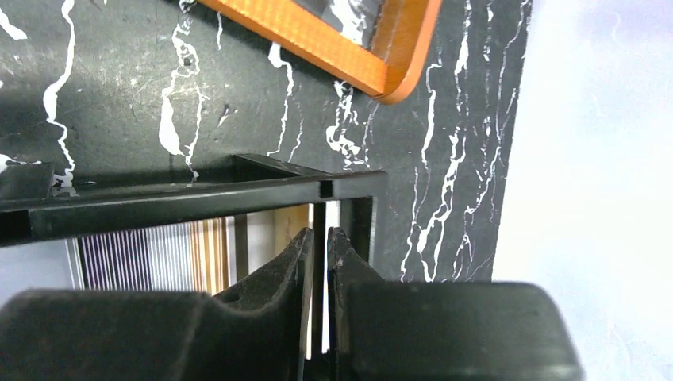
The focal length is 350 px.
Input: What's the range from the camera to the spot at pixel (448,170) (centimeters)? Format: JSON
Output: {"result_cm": 31}
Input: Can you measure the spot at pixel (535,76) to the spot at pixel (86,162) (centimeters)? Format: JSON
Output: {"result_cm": 41}
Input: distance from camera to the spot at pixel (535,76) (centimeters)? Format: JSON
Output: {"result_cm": 37}
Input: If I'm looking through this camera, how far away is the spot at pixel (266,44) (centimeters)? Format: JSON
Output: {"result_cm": 19}
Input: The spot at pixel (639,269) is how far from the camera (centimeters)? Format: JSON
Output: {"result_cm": 33}
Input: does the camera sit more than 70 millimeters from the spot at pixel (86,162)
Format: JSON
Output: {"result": true}
